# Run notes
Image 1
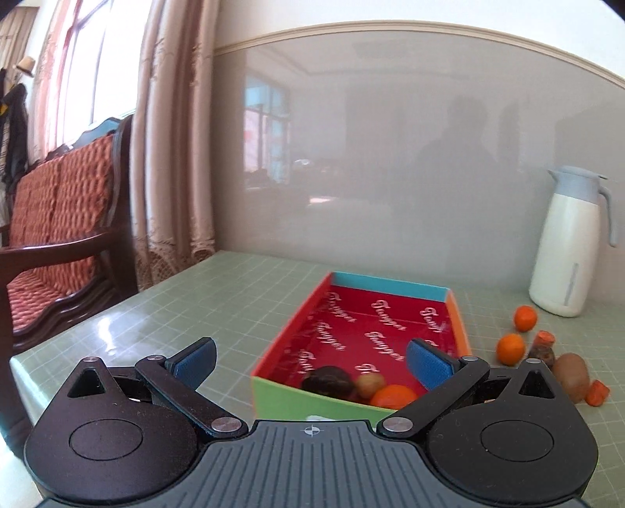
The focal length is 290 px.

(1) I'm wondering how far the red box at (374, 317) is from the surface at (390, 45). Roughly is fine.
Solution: 55 cm
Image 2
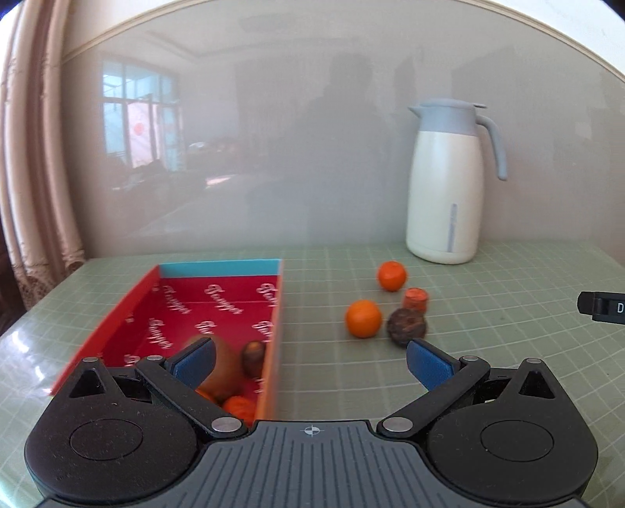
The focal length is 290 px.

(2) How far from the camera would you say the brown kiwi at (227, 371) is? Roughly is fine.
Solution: 21 cm
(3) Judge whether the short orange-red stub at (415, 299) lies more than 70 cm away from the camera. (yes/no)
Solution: no
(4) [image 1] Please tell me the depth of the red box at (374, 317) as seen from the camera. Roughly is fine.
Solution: 40 cm
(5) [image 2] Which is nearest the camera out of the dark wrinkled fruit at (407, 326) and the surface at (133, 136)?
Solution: the dark wrinkled fruit at (407, 326)
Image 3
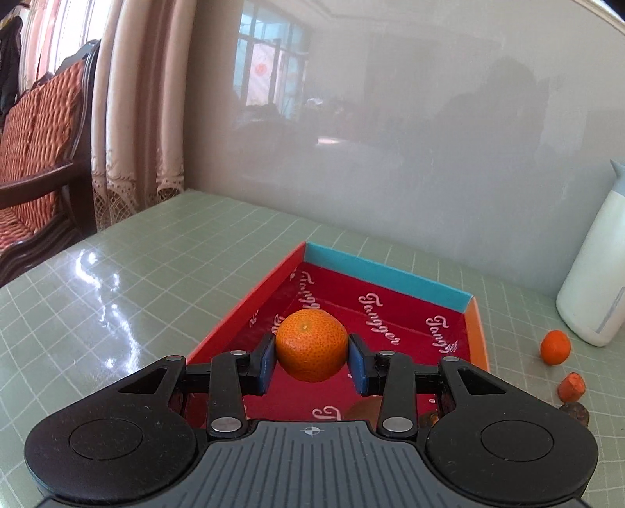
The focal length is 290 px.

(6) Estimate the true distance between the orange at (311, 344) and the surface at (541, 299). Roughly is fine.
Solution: 44 cm
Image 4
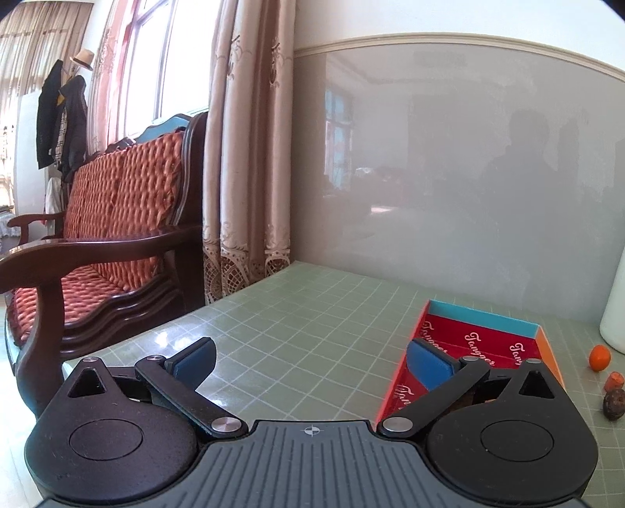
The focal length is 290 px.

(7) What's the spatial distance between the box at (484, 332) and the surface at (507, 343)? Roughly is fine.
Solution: 4 cm
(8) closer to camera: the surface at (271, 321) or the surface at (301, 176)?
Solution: the surface at (271, 321)
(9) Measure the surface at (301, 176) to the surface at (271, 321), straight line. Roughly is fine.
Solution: 41 cm
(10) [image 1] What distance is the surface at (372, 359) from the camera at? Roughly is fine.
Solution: 31 cm
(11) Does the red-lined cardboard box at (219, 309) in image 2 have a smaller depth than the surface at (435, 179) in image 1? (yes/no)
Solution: yes
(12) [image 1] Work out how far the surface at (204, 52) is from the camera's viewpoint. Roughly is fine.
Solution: 52 cm
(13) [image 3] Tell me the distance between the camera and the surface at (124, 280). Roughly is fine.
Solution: 27 cm
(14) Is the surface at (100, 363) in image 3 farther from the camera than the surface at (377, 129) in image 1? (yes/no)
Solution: no
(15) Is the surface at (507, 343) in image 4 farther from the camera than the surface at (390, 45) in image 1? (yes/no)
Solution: no
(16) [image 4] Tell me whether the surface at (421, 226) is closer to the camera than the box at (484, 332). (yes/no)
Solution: no
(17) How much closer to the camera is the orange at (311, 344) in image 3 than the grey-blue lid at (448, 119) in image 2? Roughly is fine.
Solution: 24 cm
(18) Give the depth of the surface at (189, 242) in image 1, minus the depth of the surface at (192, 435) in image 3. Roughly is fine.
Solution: 63 cm
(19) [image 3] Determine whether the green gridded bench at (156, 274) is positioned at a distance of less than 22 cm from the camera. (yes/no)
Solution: no
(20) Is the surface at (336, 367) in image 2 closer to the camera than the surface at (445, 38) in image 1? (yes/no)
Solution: yes
